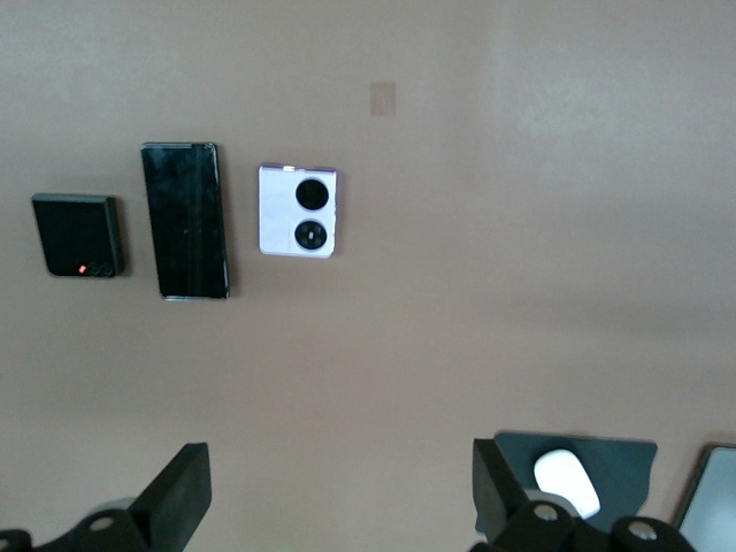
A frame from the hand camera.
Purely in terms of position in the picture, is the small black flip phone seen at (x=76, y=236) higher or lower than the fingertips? The small black flip phone seen at (x=76, y=236) is higher in the picture.
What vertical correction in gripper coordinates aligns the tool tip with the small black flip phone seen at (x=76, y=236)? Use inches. You'd move 3.2 inches up.
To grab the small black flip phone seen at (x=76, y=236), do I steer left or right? I'm going with left.
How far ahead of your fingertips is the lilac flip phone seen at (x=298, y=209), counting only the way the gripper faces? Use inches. About 11.1 inches along the axis.
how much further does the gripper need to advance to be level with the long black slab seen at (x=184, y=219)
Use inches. 11.3 inches in the pointing direction.
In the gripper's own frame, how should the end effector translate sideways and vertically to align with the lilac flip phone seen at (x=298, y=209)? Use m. Shift 0.062 metres left and 0.107 metres up.
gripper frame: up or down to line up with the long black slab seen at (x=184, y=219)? You'd move up.
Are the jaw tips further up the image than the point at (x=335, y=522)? Yes.
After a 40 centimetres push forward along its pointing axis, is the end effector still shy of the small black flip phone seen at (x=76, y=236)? No
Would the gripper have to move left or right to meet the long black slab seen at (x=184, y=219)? Easy: left.
